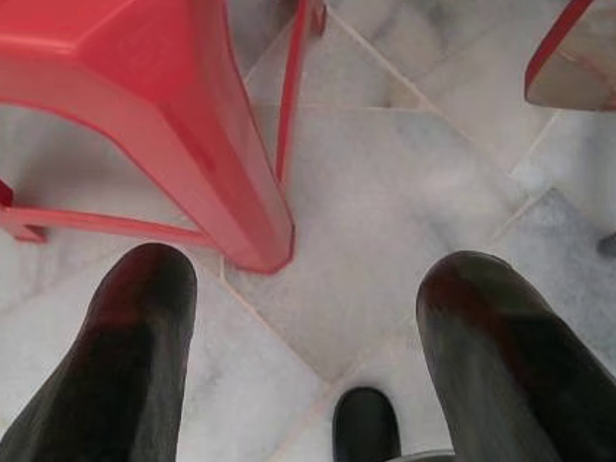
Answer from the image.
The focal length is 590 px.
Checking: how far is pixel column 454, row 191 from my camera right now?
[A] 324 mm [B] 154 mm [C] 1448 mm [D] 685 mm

[D] 685 mm

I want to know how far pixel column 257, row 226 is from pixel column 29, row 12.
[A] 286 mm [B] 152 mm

[A] 286 mm

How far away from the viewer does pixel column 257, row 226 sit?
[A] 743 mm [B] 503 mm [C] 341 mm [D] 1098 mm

[B] 503 mm

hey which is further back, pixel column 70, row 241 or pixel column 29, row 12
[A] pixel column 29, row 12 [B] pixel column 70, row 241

[B] pixel column 70, row 241

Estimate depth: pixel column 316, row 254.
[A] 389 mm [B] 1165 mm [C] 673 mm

[C] 673 mm

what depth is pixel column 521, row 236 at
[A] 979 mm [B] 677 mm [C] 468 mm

[B] 677 mm

